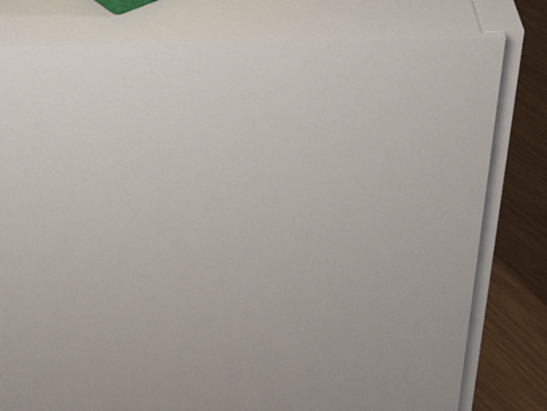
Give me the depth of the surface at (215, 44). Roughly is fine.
The surface at (215, 44) appears at a camera distance of 40 cm.
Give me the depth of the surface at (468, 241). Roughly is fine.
The surface at (468, 241) appears at a camera distance of 46 cm.
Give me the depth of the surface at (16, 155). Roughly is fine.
The surface at (16, 155) appears at a camera distance of 43 cm.
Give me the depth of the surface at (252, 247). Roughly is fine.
The surface at (252, 247) appears at a camera distance of 46 cm.
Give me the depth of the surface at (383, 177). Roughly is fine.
The surface at (383, 177) appears at a camera distance of 44 cm.
